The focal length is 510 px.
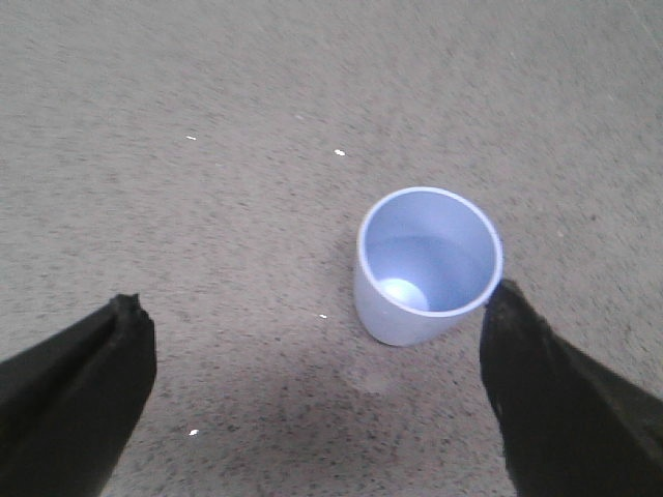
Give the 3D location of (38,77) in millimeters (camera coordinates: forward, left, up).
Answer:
(461, 264, 133)

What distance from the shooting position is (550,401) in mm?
83

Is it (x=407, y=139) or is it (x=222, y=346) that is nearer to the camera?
(x=222, y=346)

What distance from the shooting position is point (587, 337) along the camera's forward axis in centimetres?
36.6

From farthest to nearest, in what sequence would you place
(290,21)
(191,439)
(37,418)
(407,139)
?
1. (290,21)
2. (407,139)
3. (191,439)
4. (37,418)

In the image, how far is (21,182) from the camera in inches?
15.95

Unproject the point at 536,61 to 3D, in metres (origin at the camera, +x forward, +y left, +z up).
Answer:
(0.511, -0.203, 0.164)

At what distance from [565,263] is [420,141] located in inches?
6.14

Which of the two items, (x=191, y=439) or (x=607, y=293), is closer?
(x=191, y=439)

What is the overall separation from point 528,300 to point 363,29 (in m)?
0.314

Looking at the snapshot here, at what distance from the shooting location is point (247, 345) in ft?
1.154

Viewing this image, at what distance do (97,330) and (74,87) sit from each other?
0.442 m

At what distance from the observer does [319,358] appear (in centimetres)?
35.0

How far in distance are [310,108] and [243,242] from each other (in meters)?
0.148

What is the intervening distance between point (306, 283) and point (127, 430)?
286 millimetres

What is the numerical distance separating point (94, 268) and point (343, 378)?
19.6 centimetres

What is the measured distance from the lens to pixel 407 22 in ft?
1.737

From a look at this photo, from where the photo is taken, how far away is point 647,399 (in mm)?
72

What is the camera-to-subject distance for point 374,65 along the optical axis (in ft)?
1.623

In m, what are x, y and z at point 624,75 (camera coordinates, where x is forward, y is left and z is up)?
(0.508, -0.289, 0.149)

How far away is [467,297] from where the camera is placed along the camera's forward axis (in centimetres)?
30.4

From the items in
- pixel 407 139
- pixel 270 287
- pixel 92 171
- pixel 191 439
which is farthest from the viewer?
pixel 407 139

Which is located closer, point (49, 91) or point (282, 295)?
point (282, 295)
